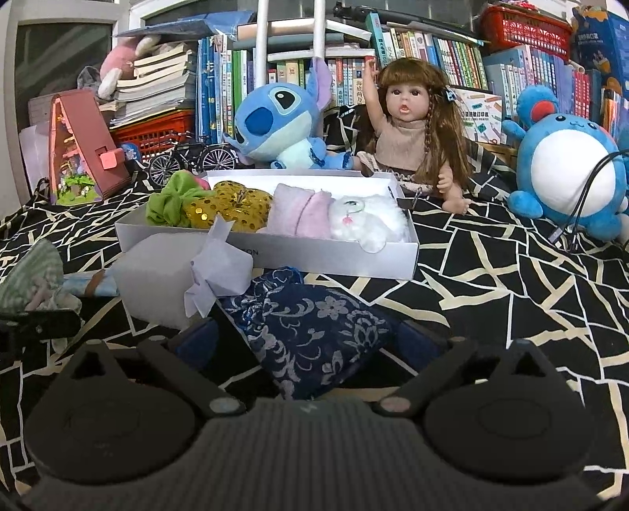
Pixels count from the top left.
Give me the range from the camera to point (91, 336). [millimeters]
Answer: Roughly 169 mm from the viewpoint.
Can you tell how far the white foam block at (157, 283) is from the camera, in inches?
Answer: 6.6 in.
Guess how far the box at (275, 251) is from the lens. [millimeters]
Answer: It's 237 mm away.
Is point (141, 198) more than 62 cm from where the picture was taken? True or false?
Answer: false
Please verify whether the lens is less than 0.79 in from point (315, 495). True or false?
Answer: false
